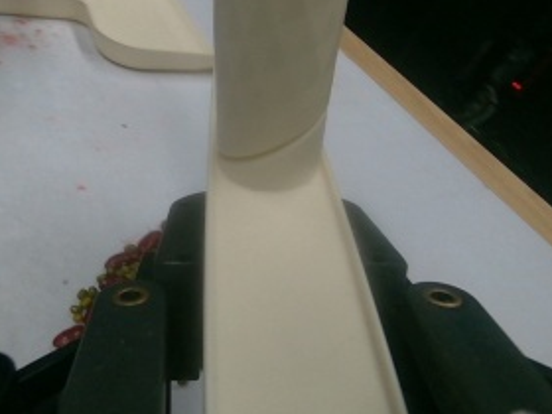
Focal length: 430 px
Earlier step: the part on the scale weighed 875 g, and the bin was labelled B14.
Prompt: Depth reading at pixel (x=464, y=105)? [centimetres]
Response: approx. 176.1 centimeters

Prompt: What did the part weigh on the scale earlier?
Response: 875 g

Prompt: Which has the larger depth value, pixel (x=470, y=121) or the point at (x=282, y=306)?
Response: pixel (x=470, y=121)

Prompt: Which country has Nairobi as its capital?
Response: Nairobi is the capital of Kenya.

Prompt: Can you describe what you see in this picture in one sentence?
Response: Two dark gripper jaws are on either side of a long cream-coloured piece with a raised rim and a rounded upright part, above a pale surface with a wooden edge.

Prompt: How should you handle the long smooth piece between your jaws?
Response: Grip its sides gently and evenly.

Prompt: Distance from camera to pixel (x=68, y=280): does it exceed 40 centimeters?
Response: no

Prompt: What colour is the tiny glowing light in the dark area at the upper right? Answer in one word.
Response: Red

